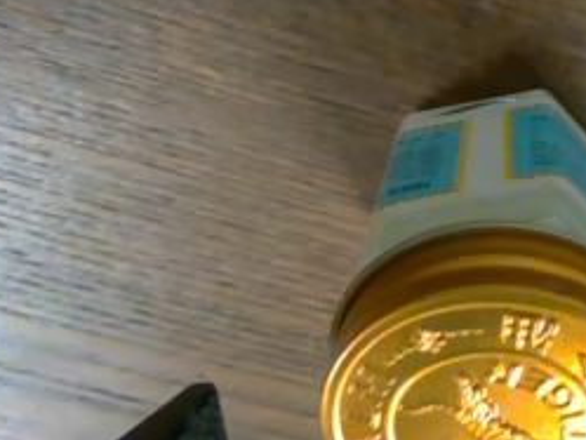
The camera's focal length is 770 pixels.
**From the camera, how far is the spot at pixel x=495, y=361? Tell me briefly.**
Somewhere near 3.0 in.

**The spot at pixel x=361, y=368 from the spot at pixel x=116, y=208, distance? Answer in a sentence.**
I get 2.9 in.

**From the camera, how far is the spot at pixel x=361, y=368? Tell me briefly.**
3.2 in, roughly.

